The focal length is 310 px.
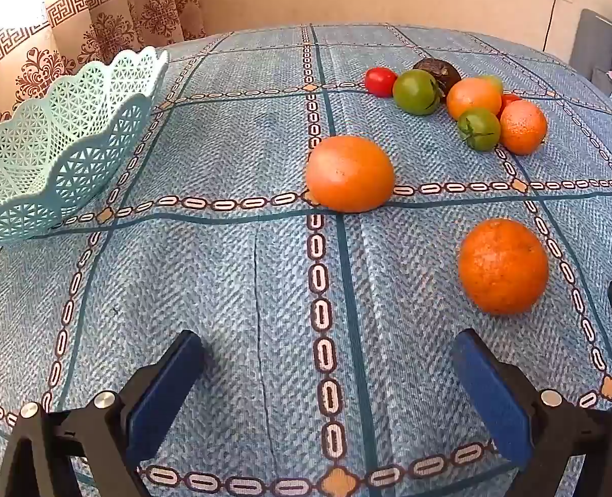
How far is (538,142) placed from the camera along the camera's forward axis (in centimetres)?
15.8

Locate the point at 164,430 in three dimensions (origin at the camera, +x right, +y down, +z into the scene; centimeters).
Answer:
(-4.4, 5.5, 7.5)

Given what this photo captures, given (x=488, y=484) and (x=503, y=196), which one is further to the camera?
(x=503, y=196)

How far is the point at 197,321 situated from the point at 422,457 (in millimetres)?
102

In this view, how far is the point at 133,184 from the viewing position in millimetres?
173

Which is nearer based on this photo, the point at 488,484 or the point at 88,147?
the point at 488,484

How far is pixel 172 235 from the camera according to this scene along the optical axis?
0.144m

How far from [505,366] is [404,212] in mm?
93

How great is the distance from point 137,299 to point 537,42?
5.486 feet

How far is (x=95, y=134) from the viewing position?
0.115 m

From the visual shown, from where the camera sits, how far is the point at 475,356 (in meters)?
0.086

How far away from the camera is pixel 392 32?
357 mm

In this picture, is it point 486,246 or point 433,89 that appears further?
point 433,89

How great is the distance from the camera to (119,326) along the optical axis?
0.116 meters

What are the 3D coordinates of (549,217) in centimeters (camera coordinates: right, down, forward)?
(14.3, -1.8, 14.2)

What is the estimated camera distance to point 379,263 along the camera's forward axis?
0.435 feet

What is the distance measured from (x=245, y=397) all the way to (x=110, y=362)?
2.40 inches
